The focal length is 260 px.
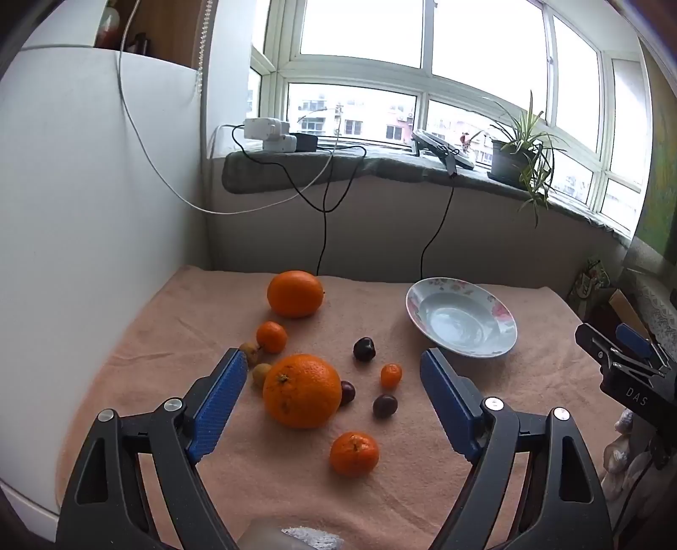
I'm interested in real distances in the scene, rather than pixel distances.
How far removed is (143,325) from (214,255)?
1.028 ft

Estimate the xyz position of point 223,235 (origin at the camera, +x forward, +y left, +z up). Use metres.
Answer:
(0.555, 0.253, 0.106)

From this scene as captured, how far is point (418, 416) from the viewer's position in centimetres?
23.2

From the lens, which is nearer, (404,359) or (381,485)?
(381,485)

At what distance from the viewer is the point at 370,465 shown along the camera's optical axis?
170 mm

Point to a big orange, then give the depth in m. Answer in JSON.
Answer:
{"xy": [301, 390], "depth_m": 0.203}

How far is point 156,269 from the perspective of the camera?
353mm

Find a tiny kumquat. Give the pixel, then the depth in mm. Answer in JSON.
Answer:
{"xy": [390, 375], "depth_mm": 261}

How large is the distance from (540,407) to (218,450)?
366mm

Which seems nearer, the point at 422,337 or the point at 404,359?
the point at 404,359

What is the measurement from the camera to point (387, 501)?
155 mm

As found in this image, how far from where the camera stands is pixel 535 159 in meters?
0.418

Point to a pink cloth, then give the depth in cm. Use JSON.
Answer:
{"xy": [402, 499], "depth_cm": 15.6}

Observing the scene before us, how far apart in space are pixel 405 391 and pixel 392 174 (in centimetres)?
40.9

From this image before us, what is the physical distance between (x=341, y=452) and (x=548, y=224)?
2.520 ft

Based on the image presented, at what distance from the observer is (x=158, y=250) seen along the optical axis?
35.5cm

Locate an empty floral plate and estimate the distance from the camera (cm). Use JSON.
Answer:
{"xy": [499, 311], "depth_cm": 34.8}

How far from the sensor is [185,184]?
16.47 inches

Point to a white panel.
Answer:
(93, 212)

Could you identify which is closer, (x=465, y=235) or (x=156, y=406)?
(x=156, y=406)

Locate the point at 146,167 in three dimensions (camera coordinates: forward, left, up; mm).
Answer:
(285, 277, 169)

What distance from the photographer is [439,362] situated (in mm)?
95
